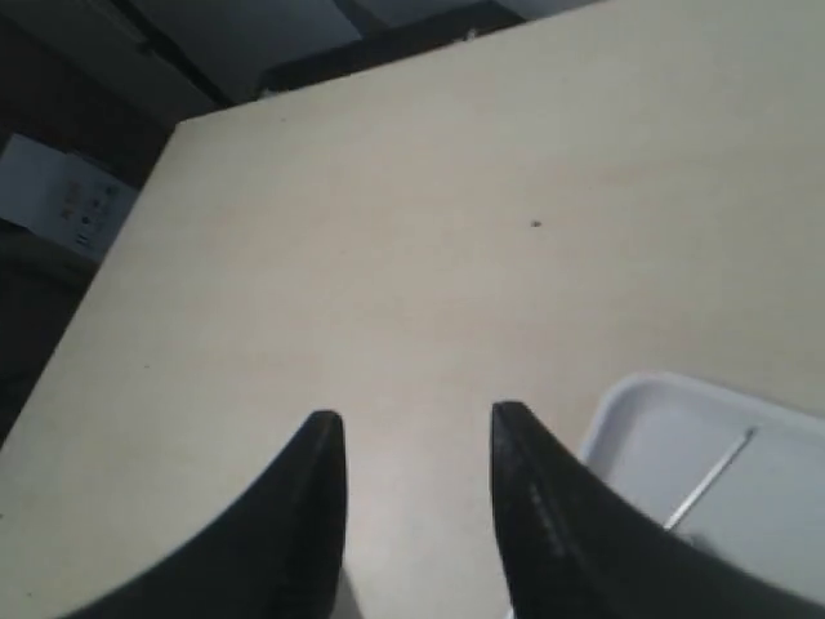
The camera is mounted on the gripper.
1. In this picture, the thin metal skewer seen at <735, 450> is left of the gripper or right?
The answer is right.
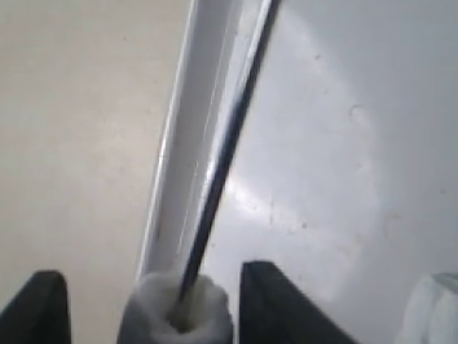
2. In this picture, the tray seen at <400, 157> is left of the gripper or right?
The answer is right.
